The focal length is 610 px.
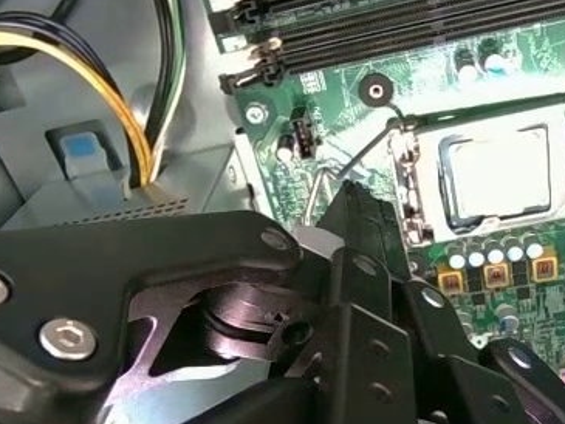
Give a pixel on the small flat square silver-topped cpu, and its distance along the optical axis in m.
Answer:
[500, 175], 0.218 m

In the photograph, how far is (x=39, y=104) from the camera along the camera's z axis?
248 millimetres

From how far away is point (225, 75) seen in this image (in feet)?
0.688

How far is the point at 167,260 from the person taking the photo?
9.7cm

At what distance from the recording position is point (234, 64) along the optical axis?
0.201 metres

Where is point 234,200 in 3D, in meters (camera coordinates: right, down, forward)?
(-0.018, -0.004, 0.235)

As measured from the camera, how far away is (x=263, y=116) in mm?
225

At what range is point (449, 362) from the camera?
0.098 meters

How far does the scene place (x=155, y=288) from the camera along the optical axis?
9.4cm

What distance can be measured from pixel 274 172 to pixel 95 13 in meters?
0.085

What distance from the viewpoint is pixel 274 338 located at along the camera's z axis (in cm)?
11.6

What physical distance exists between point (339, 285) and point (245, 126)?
12.8 centimetres

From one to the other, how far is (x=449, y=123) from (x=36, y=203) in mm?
163

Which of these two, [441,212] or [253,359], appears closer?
[253,359]

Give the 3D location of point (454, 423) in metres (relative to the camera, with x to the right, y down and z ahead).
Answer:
(0.026, 0.032, 0.089)

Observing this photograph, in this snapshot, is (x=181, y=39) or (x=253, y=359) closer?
(x=253, y=359)

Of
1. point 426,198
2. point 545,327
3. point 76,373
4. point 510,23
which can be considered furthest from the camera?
point 545,327
